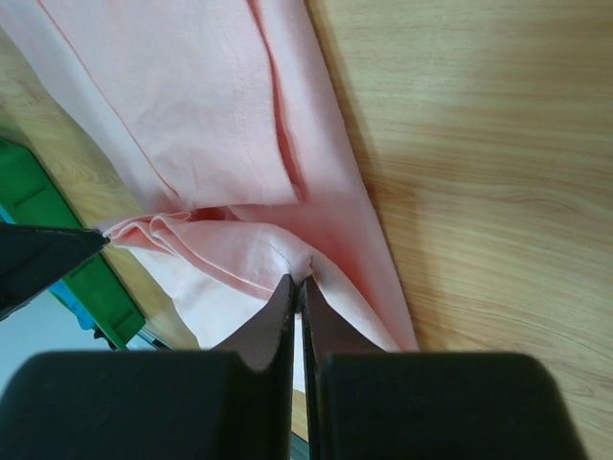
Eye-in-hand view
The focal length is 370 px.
distance from camera to point 263,331: 8.5 centimetres.
distance from camera to point 545,354: 15.7 centimetres.
distance from camera to point 180,227: 21.2 centimetres.
distance from camera to point 108,81: 20.8 centimetres.
distance from camera to point 383,107: 13.2 centimetres.
